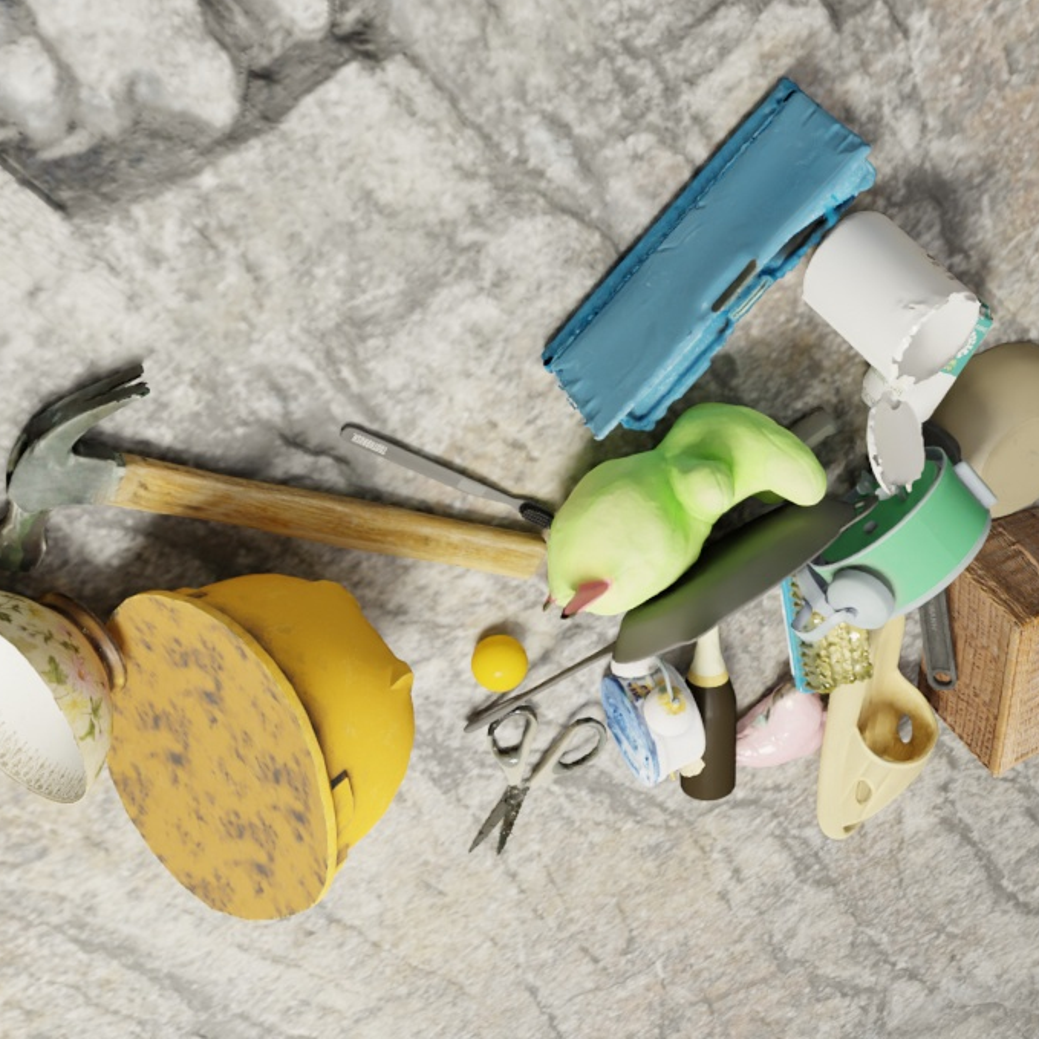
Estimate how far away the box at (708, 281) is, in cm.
84.8
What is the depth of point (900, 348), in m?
0.86
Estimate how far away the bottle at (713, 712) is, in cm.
109.1
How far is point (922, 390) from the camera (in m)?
0.96
